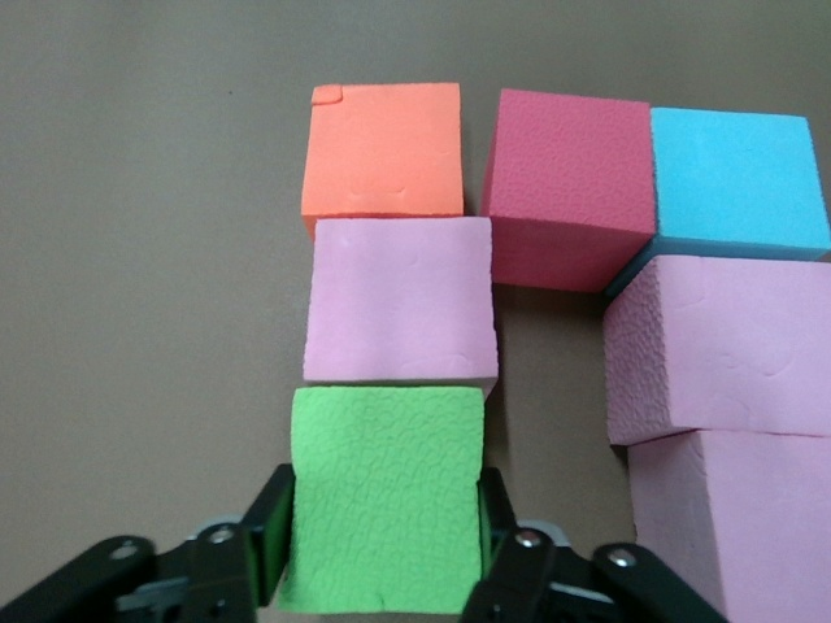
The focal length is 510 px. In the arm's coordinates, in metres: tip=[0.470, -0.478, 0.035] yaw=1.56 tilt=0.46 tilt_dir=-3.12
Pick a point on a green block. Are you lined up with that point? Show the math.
Green block: at (383, 499)
Where the gripper would land: (388, 507)
Error right in the image ≈ 0.000 m
Error up in the image ≈ 0.002 m
Image right, in the arm's axes = (cos(yaw), sin(yaw)) = (cos(1.56), sin(1.56)) = (0.011, 1.000)
Image up, in the arm's axes = (-sin(yaw), cos(yaw)) = (-1.000, 0.011)
Move = error right × image right + error up × image up = 0.000 × (0.011, 1.000) + 0.002 × (-1.000, 0.011) = (-0.002, 0.000) m
Target = tip + move = (0.470, -0.478) + (-0.002, 0.000) = (0.468, -0.478) m
Distance to move = √((-0.002)² + 0.000²) = 0.002 m
Lined up (within 0.02 m)? 0.002 < 0.02, so yes
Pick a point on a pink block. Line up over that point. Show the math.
Pink block: at (399, 297)
Where the gripper would land: (388, 507)
Error right in the image ≈ 0.004 m
Error up in the image ≈ 0.066 m
Image right, in the arm's axes = (cos(yaw), sin(yaw)) = (cos(1.56), sin(1.56)) = (0.011, 1.000)
Image up, in the arm's axes = (-sin(yaw), cos(yaw)) = (-1.000, 0.011)
Move = error right × image right + error up × image up = 0.004 × (0.011, 1.000) + 0.066 × (-1.000, 0.011) = (-0.066, 0.005) m
Target = tip + move = (0.470, -0.478) + (-0.066, 0.005) = (0.404, -0.473) m
Distance to move = √((-0.066)² + 0.005²) = 0.066 m
Lined up already (within 0.02 m)? 0.066 ≥ 0.02, so no
